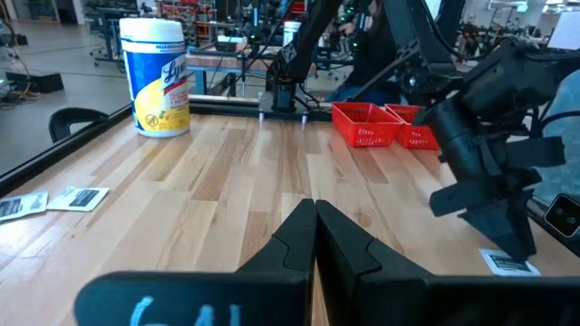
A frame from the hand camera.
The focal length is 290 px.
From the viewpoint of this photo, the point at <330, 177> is 486 mm away.
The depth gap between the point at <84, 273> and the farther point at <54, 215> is 73 mm.
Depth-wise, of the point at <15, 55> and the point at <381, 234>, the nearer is the point at <381, 234>.
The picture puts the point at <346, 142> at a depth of 632 mm.
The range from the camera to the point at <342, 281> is 71 mm.
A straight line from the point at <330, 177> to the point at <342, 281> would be 418 mm long.
